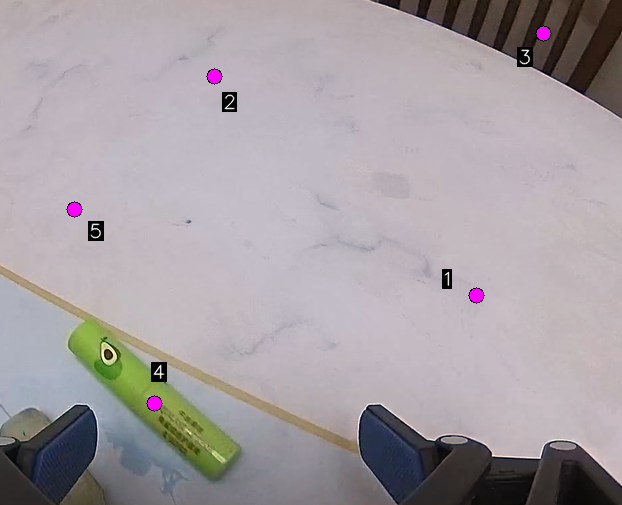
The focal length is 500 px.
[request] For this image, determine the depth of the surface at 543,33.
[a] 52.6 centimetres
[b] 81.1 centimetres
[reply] b
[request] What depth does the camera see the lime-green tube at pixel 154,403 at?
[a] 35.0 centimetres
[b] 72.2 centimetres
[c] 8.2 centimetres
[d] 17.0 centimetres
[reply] d
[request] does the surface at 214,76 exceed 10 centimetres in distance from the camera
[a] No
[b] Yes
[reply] b
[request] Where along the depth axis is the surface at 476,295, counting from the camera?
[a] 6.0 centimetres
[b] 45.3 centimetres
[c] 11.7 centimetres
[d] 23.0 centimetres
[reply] d
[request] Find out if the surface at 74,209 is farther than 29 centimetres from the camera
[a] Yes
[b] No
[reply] b
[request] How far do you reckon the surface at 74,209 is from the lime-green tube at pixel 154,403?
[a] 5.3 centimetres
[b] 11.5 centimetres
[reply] b
